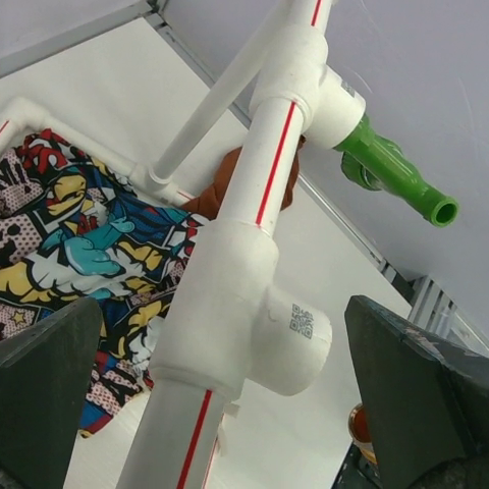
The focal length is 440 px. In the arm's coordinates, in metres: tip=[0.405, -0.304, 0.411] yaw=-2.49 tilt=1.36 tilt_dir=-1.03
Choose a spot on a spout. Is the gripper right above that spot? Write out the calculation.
Spout: pixel (378, 168)
Where the gripper would land: (212, 306)
Gap right in the picture ≈ 0.126 m
Gap up in the picture ≈ 0.116 m
Picture right, in the arm's axes = (cos(yaw), sin(yaw)) = (cos(-2.49), sin(-2.49)) = (-0.795, -0.606)
Picture up, in the arm's axes = (-sin(yaw), cos(yaw)) = (0.606, -0.795)
Move = gap right * picture right + gap up * picture up = 0.126 * (-0.795, -0.606) + 0.116 * (0.606, -0.795) = (-0.030, -0.169) m
New position = tip + move = (0.405, -0.304) + (-0.030, -0.169) = (0.375, -0.473) m
Distance to move = sqrt((-0.030)^2 + (-0.169)^2) = 0.172 m
Lined up (within 0.02 m)? 0.172 >= 0.02, so no
